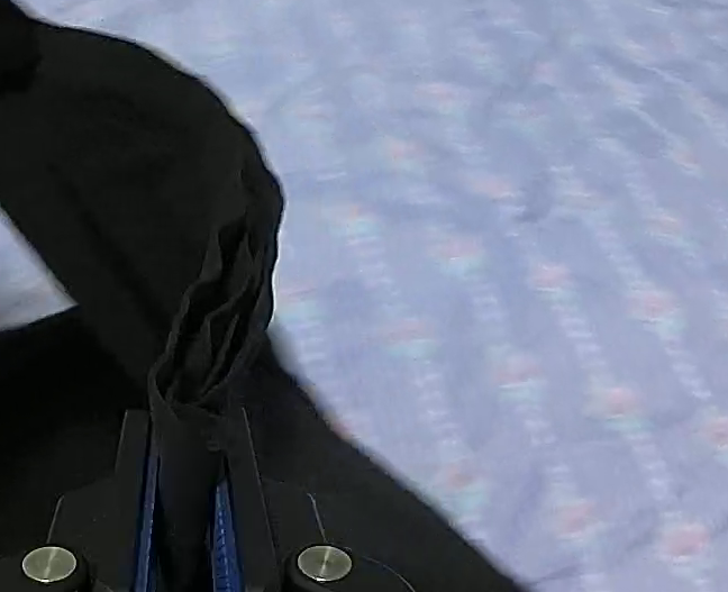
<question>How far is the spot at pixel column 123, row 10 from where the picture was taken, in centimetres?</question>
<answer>54.1 cm.</answer>
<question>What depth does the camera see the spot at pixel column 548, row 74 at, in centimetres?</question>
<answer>50.9 cm.</answer>
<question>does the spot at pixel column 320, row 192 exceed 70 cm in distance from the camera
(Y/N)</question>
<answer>N.</answer>
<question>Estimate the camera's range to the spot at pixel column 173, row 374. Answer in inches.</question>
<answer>4.3 in.</answer>
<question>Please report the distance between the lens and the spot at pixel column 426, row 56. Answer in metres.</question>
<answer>0.514 m.</answer>
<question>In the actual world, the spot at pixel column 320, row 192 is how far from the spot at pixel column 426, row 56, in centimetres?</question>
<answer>16.5 cm.</answer>
